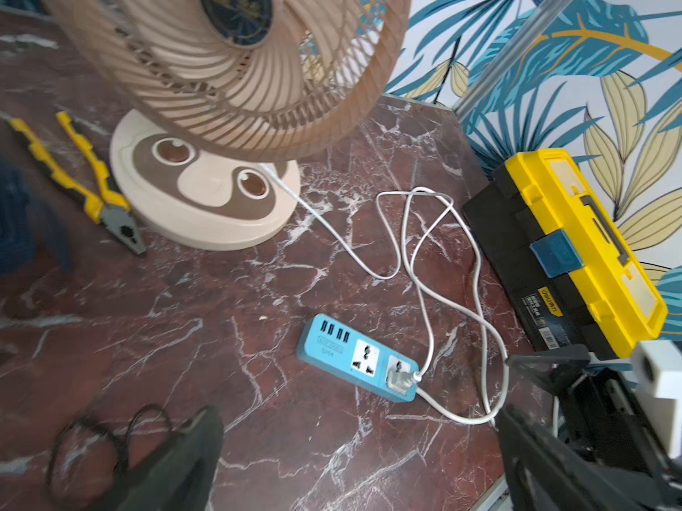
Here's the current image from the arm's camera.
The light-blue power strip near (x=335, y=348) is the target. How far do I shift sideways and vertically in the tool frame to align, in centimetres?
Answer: Left: 2.8 centimeters, down: 16.0 centimeters.
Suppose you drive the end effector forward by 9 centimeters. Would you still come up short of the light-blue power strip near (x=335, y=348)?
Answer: Yes.
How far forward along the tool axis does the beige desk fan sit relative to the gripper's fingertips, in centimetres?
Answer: 19.7 centimeters.
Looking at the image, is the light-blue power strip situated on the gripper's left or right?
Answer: Left.
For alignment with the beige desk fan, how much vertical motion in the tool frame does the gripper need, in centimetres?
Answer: Up: 10.1 centimeters.
